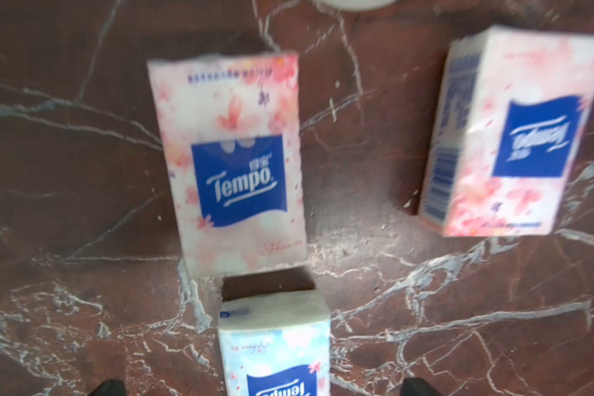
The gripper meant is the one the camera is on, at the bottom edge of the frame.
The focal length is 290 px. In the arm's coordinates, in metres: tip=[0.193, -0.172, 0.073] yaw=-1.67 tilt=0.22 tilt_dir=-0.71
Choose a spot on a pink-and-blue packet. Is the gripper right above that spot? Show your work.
Pink-and-blue packet: pixel (277, 373)
Spot straight below the gripper: (251, 317)
Offset right in the image: about 0.011 m
Offset up in the image: about -0.024 m
Image right, in the arm's axes = (cos(yaw), sin(yaw)) = (cos(-1.67), sin(-1.67)) = (-0.099, -0.995)
Image up, in the arm's axes = (-sin(yaw), cos(yaw)) = (0.995, -0.099)
Move = offset right * image right + offset up * image up = 0.011 * (-0.099, -0.995) + (-0.024) * (0.995, -0.099) = (-0.025, -0.009) m
Goal = tip + move = (0.193, -0.172) + (-0.025, -0.009) = (0.168, -0.181) m
Length of the move = sqrt((-0.025)^2 + (-0.009)^2) = 0.027 m
Lined up (within 0.02 m)? 0.027 >= 0.02, so no
